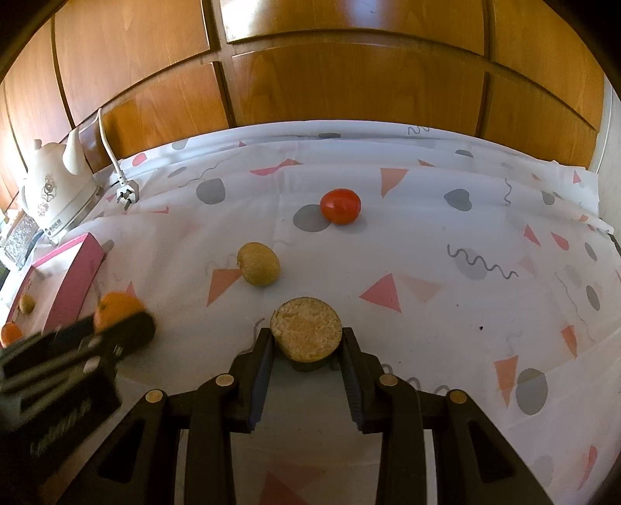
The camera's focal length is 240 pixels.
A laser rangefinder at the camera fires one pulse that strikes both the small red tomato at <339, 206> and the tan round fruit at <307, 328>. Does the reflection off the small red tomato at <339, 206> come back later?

yes

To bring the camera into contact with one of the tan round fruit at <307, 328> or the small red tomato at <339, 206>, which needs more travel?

the small red tomato

